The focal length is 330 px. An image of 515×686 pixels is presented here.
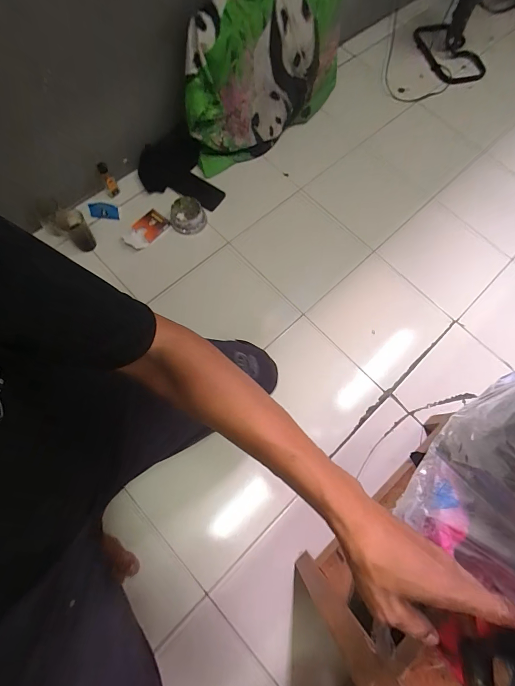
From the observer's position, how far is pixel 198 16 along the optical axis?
712 mm

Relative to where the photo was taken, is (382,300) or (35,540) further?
(382,300)

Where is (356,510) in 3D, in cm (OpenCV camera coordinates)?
(8.4, 14.2, 28.0)

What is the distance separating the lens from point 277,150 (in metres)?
1.025

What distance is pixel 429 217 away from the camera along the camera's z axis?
978 millimetres

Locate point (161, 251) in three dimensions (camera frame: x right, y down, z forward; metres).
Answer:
(-0.263, -0.252, 0.910)

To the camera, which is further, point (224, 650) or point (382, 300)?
point (382, 300)

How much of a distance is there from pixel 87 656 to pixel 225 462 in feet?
1.238

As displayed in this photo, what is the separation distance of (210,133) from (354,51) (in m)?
0.762

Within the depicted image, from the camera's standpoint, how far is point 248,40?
2.693 feet

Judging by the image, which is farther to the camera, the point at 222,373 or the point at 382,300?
the point at 382,300

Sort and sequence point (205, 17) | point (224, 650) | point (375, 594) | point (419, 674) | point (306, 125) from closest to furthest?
point (375, 594) < point (419, 674) < point (224, 650) < point (205, 17) < point (306, 125)

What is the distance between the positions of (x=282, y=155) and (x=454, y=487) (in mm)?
1000

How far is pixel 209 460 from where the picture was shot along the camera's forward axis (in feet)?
2.430

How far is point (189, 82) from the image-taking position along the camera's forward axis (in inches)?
32.02

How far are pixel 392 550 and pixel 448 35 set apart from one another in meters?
1.554

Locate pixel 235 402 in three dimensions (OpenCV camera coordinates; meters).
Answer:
(-0.020, 0.054, 0.303)

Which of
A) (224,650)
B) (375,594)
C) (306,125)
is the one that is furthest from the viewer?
(306,125)

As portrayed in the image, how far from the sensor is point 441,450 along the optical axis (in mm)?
461

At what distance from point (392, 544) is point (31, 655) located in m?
0.447

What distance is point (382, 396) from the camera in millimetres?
831

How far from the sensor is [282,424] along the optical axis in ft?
1.013

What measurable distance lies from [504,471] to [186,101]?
101.3 centimetres
